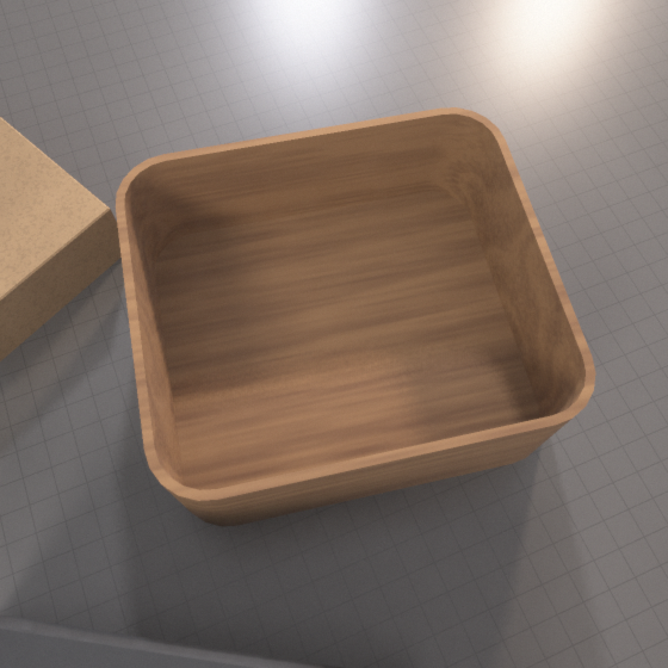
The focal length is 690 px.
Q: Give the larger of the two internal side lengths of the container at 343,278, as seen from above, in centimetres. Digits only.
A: 18
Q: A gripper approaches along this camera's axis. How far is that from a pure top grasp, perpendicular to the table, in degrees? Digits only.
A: 24
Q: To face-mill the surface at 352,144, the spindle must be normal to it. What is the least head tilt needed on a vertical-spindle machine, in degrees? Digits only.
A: 90
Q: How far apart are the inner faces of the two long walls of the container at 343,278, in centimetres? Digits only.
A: 16
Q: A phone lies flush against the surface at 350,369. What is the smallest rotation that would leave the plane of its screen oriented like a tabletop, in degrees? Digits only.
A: 0
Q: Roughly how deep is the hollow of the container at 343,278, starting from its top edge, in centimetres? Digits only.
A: 6
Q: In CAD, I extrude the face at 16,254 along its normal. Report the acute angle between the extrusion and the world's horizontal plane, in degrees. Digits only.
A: 90
